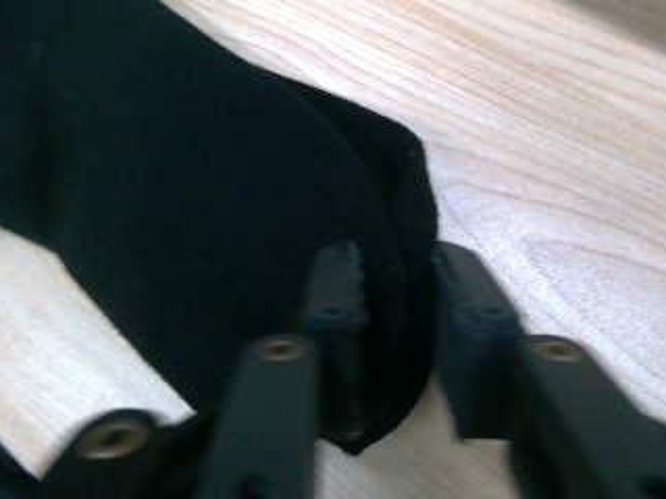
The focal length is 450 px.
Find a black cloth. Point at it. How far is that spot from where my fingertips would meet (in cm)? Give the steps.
Where the fingertips would meet: pixel (390, 275), depth ≈ 11.2 cm
Black cloth: pixel (180, 167), depth ≈ 12.5 cm
Ahead = object depth - fingertip depth = 12.5 - 11.2 = 1.3 cm
Right of the fingertips ≈ -5.7 cm
Down from the fingertips ≈ -2.9 cm
Distance = √(ahead² + right² + down²) = √(1.3² + (-5.7)² + (-2.9)²) = 6.5 cm
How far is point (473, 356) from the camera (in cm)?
7.1
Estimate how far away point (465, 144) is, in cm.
12.5
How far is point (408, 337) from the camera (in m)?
0.10
